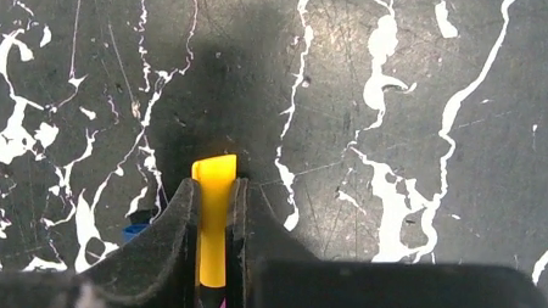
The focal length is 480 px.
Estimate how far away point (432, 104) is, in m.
0.151
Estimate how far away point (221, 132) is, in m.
0.152
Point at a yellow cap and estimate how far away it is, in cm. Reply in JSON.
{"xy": [214, 173], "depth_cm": 14.3}
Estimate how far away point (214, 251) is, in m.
0.144
